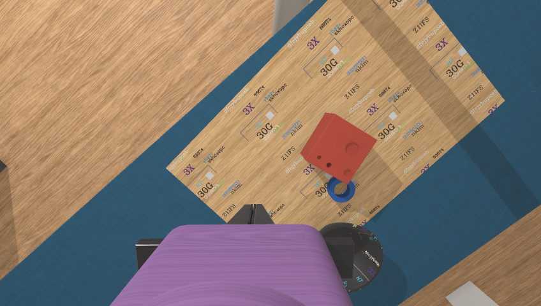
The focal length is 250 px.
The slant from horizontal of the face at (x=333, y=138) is 0°.
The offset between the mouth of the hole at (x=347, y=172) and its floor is 0.003 metres.
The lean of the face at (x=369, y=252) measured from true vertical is 24°.
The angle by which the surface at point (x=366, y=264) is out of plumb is 24°.
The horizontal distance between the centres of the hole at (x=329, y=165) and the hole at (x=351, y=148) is 0.048 metres.
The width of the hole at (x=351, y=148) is 0.023 metres.
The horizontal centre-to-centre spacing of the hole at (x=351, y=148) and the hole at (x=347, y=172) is 0.043 metres.
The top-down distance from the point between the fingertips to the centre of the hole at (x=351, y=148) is 0.157 metres.
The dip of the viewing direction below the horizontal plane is 79°.
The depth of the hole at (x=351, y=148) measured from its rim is 0.003 metres.
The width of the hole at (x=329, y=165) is 0.009 metres.
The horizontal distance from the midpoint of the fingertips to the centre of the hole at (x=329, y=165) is 0.124 metres.
